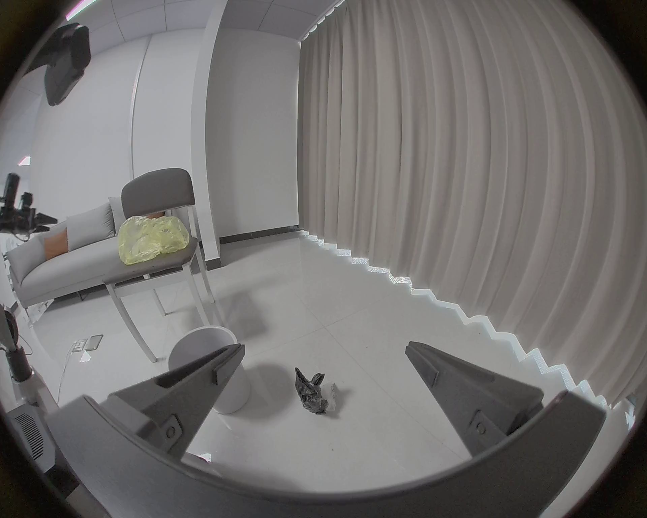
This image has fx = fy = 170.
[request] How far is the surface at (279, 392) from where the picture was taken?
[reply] Around 52.4 centimetres.
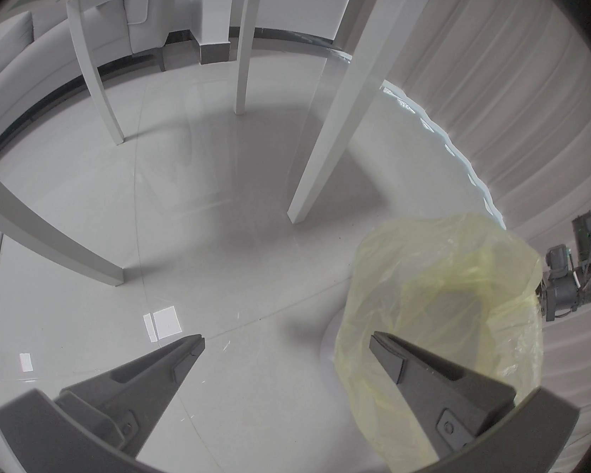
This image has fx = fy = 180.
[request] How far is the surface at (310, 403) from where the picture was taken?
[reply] Around 21.9 centimetres.
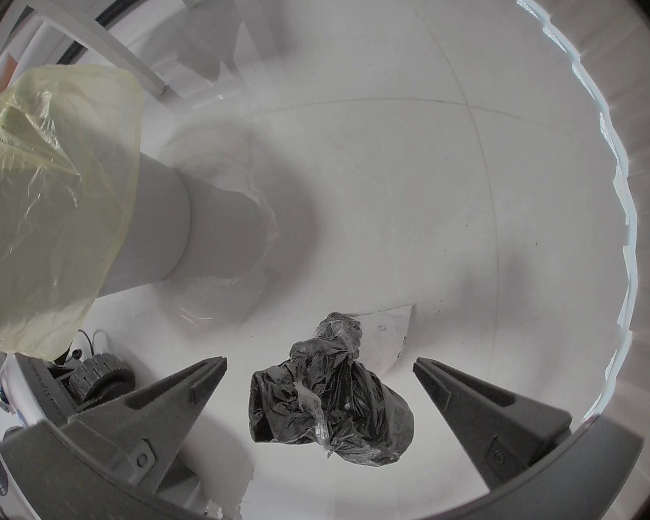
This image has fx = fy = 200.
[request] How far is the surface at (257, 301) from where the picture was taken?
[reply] Around 24.2 centimetres.
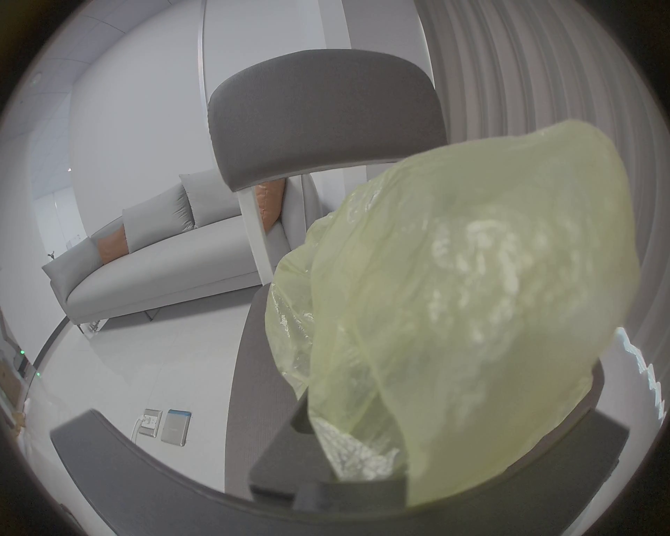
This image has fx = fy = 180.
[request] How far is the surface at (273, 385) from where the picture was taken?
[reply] Around 14.4 centimetres.
